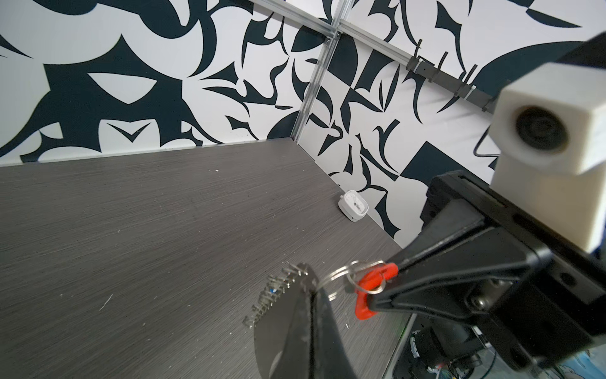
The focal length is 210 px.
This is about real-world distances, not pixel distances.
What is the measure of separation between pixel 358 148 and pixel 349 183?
14.0cm

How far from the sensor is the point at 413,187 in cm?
71.2

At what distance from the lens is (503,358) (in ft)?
0.408

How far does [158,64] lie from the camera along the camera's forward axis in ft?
1.634

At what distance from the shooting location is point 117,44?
432 mm

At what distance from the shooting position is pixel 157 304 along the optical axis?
1.128 feet

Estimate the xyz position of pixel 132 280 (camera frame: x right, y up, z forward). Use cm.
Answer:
(-29.9, -15.5, 35.3)

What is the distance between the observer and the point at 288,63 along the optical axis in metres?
0.745

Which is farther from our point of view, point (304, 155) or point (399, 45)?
point (304, 155)

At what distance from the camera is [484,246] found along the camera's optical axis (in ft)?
0.365

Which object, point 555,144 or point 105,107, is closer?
point 555,144

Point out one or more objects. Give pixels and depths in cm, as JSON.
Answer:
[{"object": "red key", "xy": [367, 279], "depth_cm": 11.4}]

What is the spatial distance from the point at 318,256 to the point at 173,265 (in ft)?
1.036

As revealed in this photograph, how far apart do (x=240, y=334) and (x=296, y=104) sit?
30.49 inches

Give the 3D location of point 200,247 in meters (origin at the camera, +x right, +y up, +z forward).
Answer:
(-0.229, -0.128, 0.439)

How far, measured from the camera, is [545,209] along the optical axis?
11.3 cm

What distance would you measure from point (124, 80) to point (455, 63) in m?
0.827

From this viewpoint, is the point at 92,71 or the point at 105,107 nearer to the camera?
the point at 92,71
